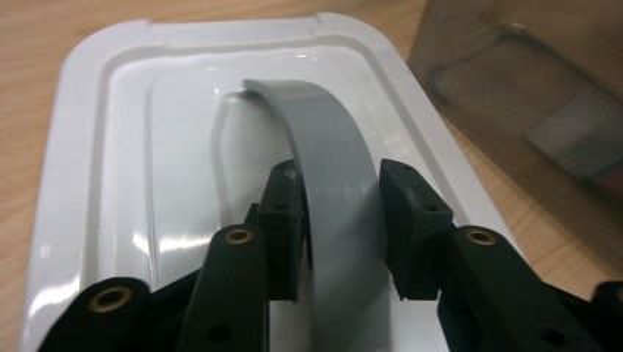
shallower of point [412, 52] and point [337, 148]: Point [337, 148]
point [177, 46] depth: 17.8 centimeters
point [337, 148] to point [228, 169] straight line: 6.2 centimeters
